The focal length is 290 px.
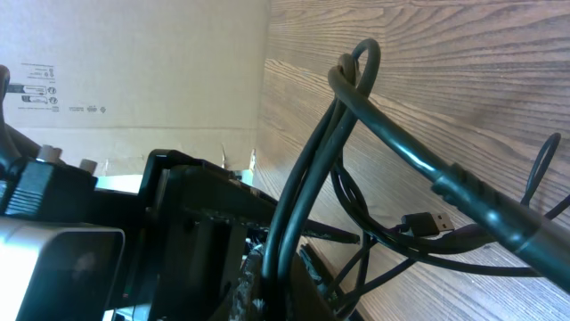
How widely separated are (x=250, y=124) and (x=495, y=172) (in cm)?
72.9

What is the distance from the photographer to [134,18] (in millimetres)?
710

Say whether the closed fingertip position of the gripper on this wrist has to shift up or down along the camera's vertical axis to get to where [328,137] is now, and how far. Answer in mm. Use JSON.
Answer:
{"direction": "up", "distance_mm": 41}

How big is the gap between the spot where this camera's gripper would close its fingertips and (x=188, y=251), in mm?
60

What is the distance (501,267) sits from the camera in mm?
284

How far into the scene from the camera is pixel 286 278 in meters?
0.074

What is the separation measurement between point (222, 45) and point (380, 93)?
1.772 feet

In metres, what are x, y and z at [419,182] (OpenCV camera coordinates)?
(0.182, 0.031, 0.385)

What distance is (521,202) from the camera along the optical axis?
27.2 centimetres

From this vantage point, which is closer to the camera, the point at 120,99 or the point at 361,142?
the point at 361,142

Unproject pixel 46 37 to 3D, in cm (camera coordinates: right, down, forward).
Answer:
(-54.3, -28.1, 66.0)

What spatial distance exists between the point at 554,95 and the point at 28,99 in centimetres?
97.0

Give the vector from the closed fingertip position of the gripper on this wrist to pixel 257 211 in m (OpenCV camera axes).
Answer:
(-0.011, -0.011, 0.039)

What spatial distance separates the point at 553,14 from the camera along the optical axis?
0.253 m

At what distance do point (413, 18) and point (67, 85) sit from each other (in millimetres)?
784

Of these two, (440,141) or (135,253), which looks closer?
(135,253)

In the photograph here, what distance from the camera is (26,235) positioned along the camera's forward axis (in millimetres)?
75

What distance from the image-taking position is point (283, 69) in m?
0.749

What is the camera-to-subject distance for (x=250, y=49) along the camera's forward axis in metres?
0.851

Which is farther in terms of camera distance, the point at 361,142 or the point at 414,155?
the point at 361,142

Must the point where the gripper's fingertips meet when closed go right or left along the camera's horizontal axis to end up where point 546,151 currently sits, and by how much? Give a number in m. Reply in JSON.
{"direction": "right", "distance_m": 0.238}

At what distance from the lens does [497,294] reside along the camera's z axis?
0.301 metres

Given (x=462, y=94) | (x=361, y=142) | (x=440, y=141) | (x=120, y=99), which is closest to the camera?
(x=462, y=94)

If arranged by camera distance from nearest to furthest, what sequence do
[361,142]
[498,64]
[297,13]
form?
[498,64] → [361,142] → [297,13]

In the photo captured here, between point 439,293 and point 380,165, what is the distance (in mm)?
188

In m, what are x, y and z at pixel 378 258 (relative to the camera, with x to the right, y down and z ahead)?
(0.153, 0.158, 0.459)

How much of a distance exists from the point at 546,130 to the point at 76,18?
0.879 meters
